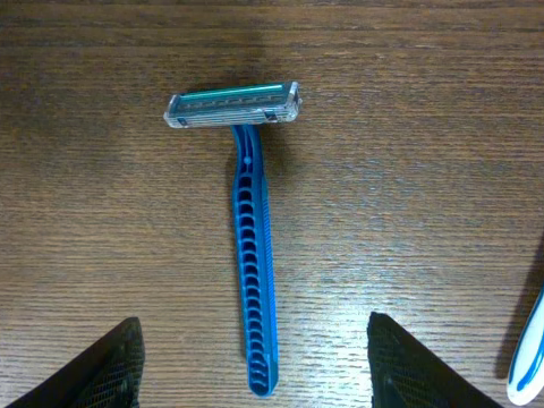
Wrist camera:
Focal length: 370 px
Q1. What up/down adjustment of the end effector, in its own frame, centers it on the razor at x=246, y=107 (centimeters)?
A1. up by 5.2 cm

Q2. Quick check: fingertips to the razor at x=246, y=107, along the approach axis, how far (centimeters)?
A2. 3.6 cm

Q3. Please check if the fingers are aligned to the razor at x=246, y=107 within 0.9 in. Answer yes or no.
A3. no

